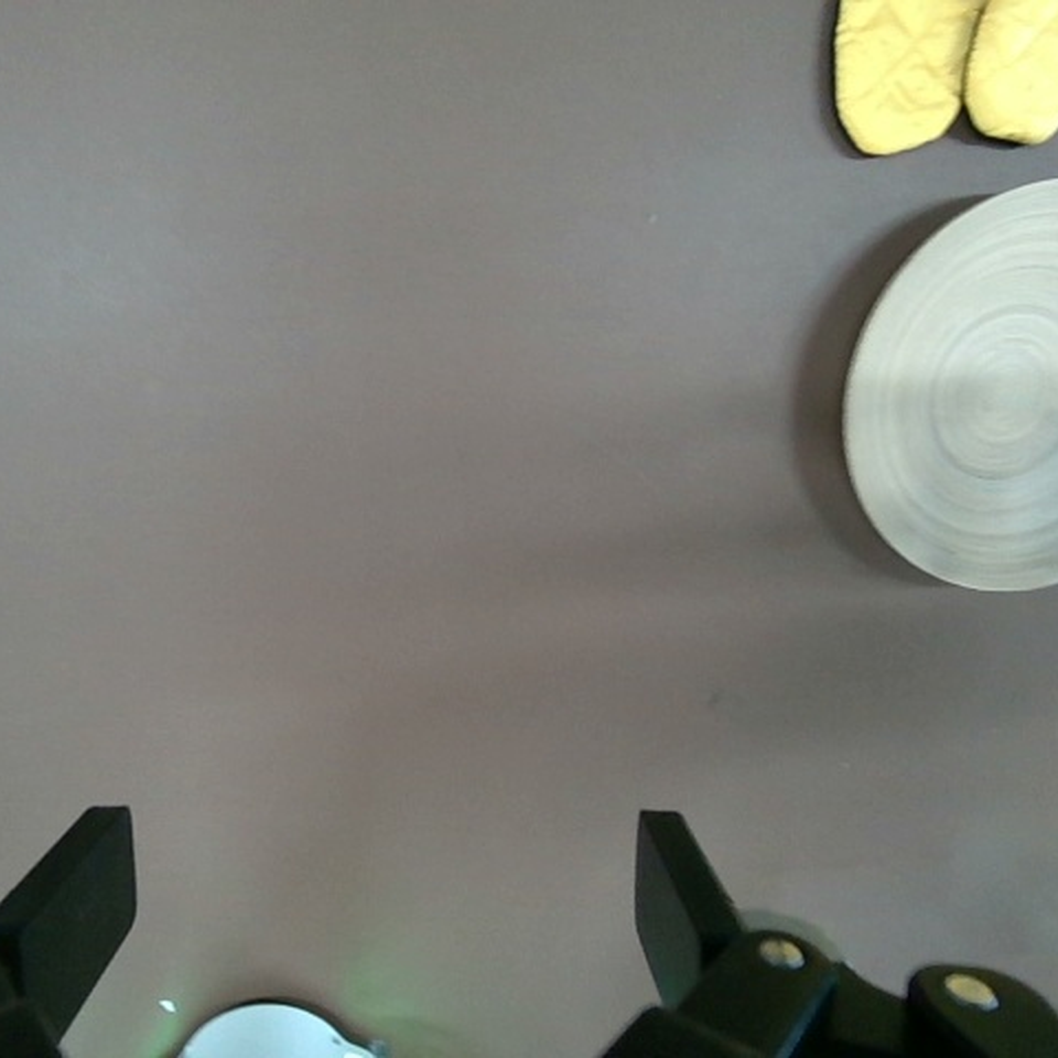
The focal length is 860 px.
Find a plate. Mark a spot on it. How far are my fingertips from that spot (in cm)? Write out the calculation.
Where the fingertips would meet: at (385, 861), depth ≈ 16.4 cm
Plate: at (975, 419), depth ≈ 65.0 cm
Ahead = object depth - fingertip depth = 65.0 - 16.4 = 48.6 cm
Right of the fingertips ≈ 42.2 cm
Down from the fingertips ≈ -15.3 cm
Distance = √(ahead² + right² + down²) = √(48.6² + 42.2² + (-15.3)²) = 66.2 cm
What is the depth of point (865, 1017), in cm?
10.0
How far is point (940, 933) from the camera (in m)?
0.781
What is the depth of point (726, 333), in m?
0.627
